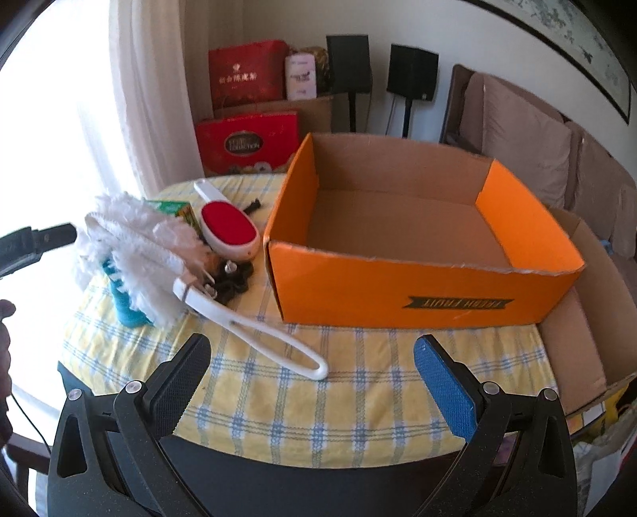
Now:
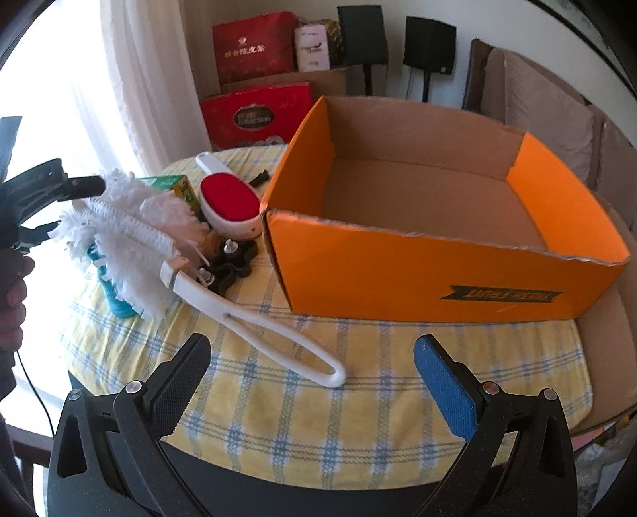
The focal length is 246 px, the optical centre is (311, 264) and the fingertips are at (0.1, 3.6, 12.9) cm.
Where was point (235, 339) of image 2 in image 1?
[236, 342]
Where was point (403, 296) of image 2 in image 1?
[373, 305]
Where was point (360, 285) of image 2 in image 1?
[338, 297]
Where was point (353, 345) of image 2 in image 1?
[333, 346]
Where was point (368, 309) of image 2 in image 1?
[346, 318]
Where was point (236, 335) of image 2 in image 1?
[238, 339]
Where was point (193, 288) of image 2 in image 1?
[204, 300]
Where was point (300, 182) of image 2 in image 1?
[291, 215]
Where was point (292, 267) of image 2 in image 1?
[286, 285]
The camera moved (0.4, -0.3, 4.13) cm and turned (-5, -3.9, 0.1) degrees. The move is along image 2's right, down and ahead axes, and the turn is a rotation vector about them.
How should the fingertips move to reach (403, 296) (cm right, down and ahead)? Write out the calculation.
In image 1: (373, 305)
Lens distortion: too large to triangulate
Estimated depth ≈ 13.5 cm
Right of the camera ≈ 5.3 cm
Down from the camera ≈ 1.9 cm
From the fingertips = (right, down, depth) - fingertips = (5.3, 1.9, 13.5) - (0.1, 3.6, 12.9) = (5.2, -1.7, 0.6) cm
Between the fingers? no
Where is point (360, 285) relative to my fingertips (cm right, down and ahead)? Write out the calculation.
In image 1: (338, 297)
Lens distortion: too large to triangulate
Estimated depth ≈ 13.3 cm
Right of the camera = (x - centre x) × depth / focal length = (360 - 311) × 13.3 / 246 = 2.6 cm
Down from the camera = (y - centre y) × depth / focal length = (285 - 264) × 13.3 / 246 = 1.1 cm
From the fingertips = (right, down, depth) - fingertips = (2.6, 1.1, 13.3) - (0.1, 3.6, 12.9) = (2.5, -2.5, 0.4) cm
Between the fingers? no
